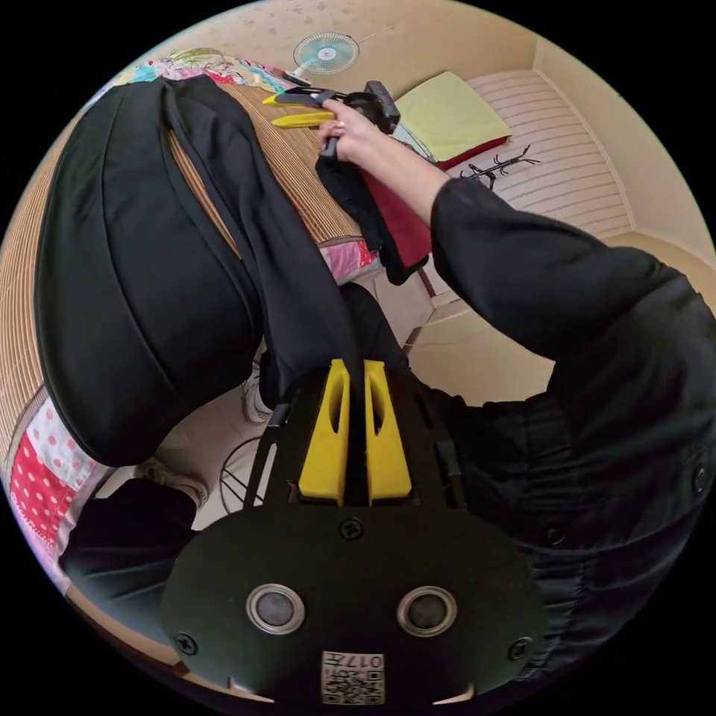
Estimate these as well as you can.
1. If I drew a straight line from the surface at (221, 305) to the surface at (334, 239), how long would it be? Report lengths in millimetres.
247mm.
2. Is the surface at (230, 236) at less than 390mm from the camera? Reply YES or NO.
YES.
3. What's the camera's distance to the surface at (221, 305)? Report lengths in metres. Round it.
0.19m.
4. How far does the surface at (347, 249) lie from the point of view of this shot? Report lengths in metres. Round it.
0.37m.
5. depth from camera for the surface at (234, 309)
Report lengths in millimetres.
200mm.
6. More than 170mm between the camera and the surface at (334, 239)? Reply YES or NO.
YES.
